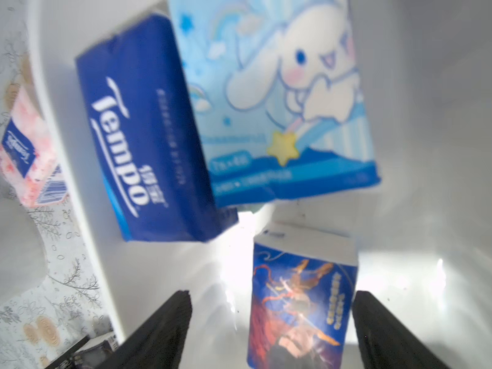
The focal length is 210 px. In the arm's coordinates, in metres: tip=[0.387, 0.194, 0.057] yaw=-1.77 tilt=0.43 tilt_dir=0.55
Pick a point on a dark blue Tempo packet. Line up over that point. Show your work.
Dark blue Tempo packet: at (148, 134)
Spot straight below the gripper: (276, 295)
Gap right in the picture ≈ -0.036 m
Gap up in the picture ≈ 0.069 m
Picture right, in the arm's axes = (cos(yaw), sin(yaw)) = (cos(-1.77), sin(-1.77)) = (-0.198, -0.980)
Picture up, in the arm's axes = (-sin(yaw), cos(yaw)) = (0.980, -0.198)
Move = gap right * picture right + gap up * picture up = -0.036 * (-0.198, -0.980) + 0.069 * (0.980, -0.198) = (0.075, 0.022) m
New position = tip + move = (0.387, 0.194) + (0.075, 0.022) = (0.462, 0.216) m
Distance to move = sqrt(0.075^2 + 0.022^2) = 0.078 m
Already lined up (within 0.02 m)? 0.078 >= 0.02, so no
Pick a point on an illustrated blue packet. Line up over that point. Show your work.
Illustrated blue packet: at (299, 304)
Spot straight below the gripper: (276, 295)
Gap right in the picture ≈ 0.012 m
Gap up in the picture ≈ -0.002 m
Picture right, in the arm's axes = (cos(yaw), sin(yaw)) = (cos(-1.77), sin(-1.77)) = (-0.198, -0.980)
Picture up, in the arm's axes = (-sin(yaw), cos(yaw)) = (0.980, -0.198)
Move = gap right * picture right + gap up * picture up = 0.012 * (-0.198, -0.980) + (-0.002) * (0.980, -0.198) = (-0.004, -0.011) m
New position = tip + move = (0.387, 0.194) + (-0.004, -0.011) = (0.383, 0.183) m
Distance to move = sqrt((-0.004)^2 + (-0.011)^2) = 0.012 m
Already lined up (within 0.02 m)? 0.012 < 0.02, so yes
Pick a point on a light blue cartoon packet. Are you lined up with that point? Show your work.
Light blue cartoon packet: at (283, 105)
Spot straight below the gripper: (276, 295)
Gap right in the picture ≈ 0.011 m
Gap up in the picture ≈ 0.076 m
Picture right, in the arm's axes = (cos(yaw), sin(yaw)) = (cos(-1.77), sin(-1.77)) = (-0.198, -0.980)
Picture up, in the arm's axes = (-sin(yaw), cos(yaw)) = (0.980, -0.198)
Move = gap right * picture right + gap up * picture up = 0.011 * (-0.198, -0.980) + 0.076 * (0.980, -0.198) = (0.072, -0.026) m
New position = tip + move = (0.387, 0.194) + (0.072, -0.026) = (0.459, 0.168) m
Distance to move = sqrt(0.072^2 + (-0.026)^2) = 0.077 m
Lined up (within 0.02 m)? 0.077 >= 0.02, so no
